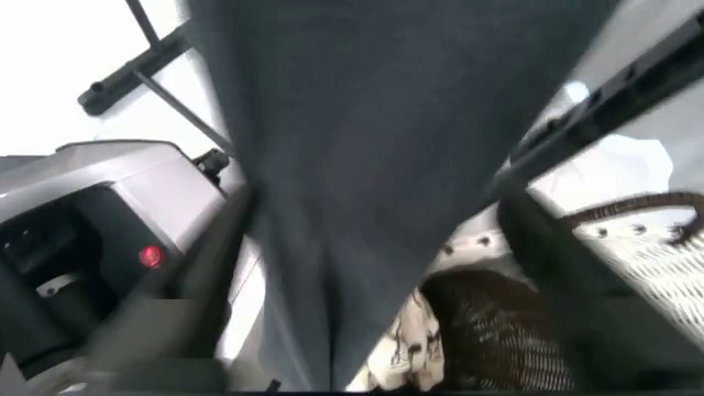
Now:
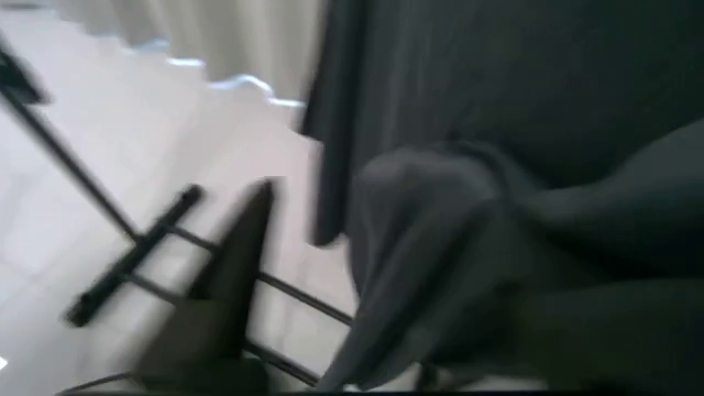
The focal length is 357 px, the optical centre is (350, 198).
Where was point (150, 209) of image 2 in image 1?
[171, 17]
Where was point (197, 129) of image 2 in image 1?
out of view
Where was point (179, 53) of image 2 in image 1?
out of view
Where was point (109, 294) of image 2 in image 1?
[123, 90]
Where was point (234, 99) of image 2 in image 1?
out of view
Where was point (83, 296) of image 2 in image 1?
[93, 84]
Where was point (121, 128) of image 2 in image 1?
out of view
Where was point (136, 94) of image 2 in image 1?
out of view
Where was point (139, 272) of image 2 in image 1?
[154, 76]
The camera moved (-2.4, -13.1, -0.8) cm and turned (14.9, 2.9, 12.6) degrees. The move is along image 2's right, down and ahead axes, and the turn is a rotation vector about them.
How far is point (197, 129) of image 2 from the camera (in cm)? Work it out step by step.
Match in image 1: out of view, so can't triangulate
Estimated depth ≈ 107.6 cm
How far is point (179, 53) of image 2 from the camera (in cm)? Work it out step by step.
Match in image 1: out of view, so can't triangulate
Estimated depth ≈ 121.0 cm
